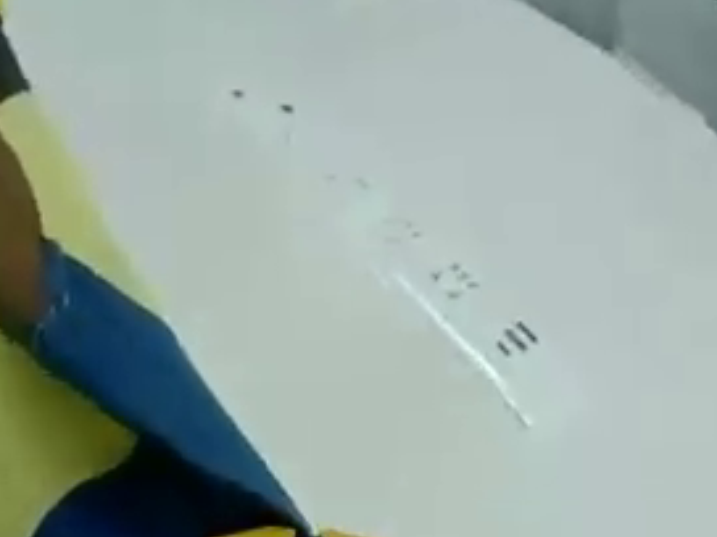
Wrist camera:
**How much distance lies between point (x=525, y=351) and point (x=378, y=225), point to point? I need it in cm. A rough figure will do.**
10 cm

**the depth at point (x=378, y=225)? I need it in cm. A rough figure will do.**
29 cm

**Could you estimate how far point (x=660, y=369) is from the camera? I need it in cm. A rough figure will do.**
27 cm

